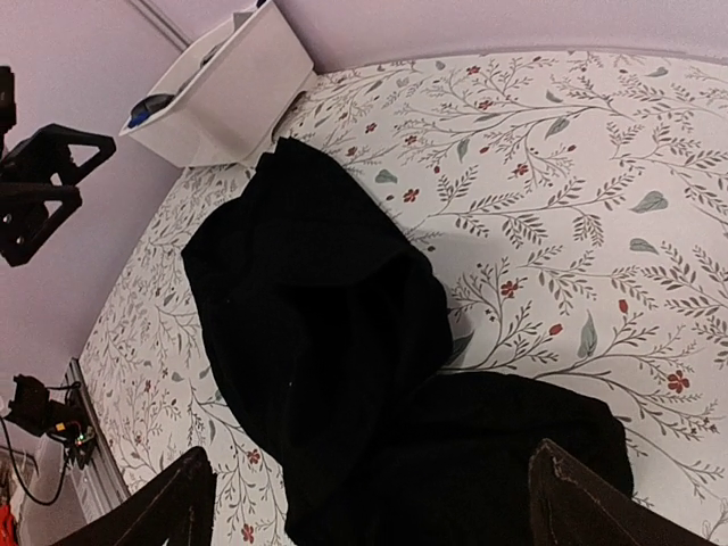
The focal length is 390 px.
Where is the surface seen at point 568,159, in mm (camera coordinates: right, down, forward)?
(172, -94, 290)

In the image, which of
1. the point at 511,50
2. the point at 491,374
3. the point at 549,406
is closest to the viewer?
the point at 549,406

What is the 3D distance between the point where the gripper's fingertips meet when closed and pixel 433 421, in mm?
146

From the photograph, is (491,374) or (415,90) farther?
(415,90)

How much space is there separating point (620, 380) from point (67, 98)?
942mm

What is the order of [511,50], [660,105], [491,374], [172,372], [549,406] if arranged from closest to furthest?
[549,406] → [491,374] → [660,105] → [511,50] → [172,372]

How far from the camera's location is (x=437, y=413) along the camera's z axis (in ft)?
0.75

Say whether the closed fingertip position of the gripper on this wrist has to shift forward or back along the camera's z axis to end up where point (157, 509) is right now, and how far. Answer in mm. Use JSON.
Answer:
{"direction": "back", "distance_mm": 32}

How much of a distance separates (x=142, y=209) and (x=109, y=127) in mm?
196

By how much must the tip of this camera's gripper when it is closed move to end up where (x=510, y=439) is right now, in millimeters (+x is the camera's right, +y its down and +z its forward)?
(81, 44, 103)

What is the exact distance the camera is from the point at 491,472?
194mm

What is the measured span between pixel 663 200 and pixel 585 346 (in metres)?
0.13

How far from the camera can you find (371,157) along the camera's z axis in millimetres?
426

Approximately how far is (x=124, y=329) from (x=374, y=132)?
20.54 inches

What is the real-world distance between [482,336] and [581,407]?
97 mm

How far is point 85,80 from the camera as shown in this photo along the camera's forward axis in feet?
1.92

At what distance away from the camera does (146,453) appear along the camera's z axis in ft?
1.32

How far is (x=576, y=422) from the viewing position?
177 mm

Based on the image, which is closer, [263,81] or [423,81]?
[423,81]

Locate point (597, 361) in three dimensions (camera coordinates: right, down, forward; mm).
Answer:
(148, 58, 213)

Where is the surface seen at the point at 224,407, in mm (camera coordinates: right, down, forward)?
(-146, 141, 365)

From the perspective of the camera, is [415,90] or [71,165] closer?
[71,165]

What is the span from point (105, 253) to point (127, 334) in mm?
251

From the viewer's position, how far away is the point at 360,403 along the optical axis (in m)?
0.23

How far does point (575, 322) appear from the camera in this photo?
0.23 metres

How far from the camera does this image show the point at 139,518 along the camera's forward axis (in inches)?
2.21

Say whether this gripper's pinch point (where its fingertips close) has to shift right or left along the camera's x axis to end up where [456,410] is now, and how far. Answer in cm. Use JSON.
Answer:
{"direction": "right", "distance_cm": 5.4}
